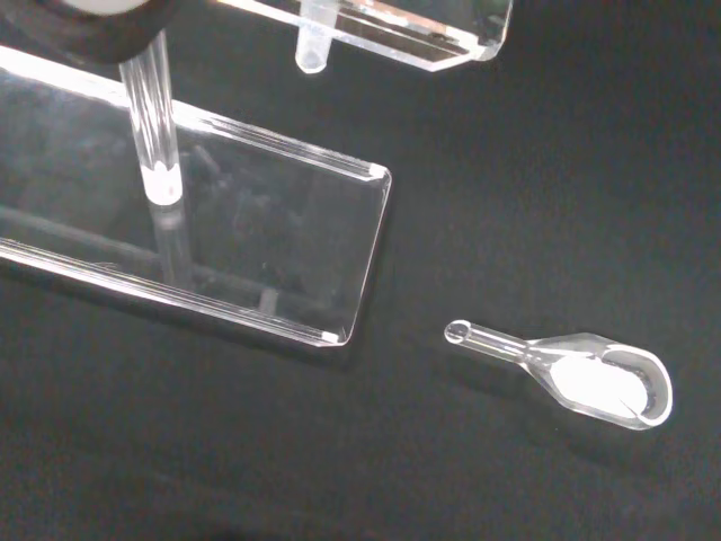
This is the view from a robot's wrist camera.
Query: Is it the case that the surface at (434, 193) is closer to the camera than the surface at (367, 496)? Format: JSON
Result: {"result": false}
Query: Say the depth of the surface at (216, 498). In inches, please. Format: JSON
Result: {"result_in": 10.8}
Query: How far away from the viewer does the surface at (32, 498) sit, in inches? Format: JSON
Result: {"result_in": 10.3}
